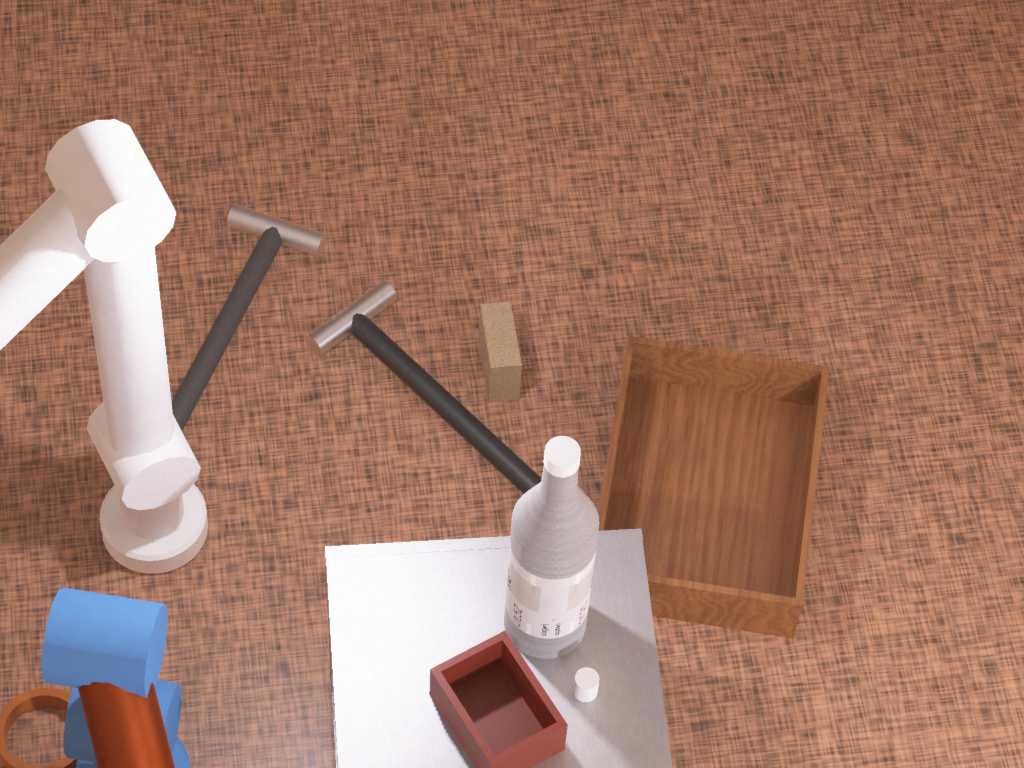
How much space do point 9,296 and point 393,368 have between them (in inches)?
27.02

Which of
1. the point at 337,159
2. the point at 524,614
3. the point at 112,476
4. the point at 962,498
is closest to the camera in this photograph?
the point at 524,614

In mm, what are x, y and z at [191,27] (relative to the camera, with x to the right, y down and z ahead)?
(-379, -422, 3183)

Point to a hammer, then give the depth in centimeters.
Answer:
[417,379], 289.6 centimeters

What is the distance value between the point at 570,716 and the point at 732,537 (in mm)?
455

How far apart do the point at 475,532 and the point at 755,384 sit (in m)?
0.349

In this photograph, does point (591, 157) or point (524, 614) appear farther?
point (591, 157)

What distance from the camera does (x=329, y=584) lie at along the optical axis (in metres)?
2.498

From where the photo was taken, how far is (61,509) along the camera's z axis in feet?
9.249

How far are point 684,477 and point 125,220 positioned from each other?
2.650 ft

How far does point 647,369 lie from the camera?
2.915 m

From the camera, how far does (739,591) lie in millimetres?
2716

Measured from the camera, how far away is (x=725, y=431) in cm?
290.0

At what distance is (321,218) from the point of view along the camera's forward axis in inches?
119.61

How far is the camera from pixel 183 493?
2.689 metres

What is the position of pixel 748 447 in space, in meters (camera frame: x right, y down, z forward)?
(0.254, 0.068, 2.890)

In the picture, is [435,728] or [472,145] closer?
[435,728]

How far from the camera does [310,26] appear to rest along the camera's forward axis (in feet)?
10.470
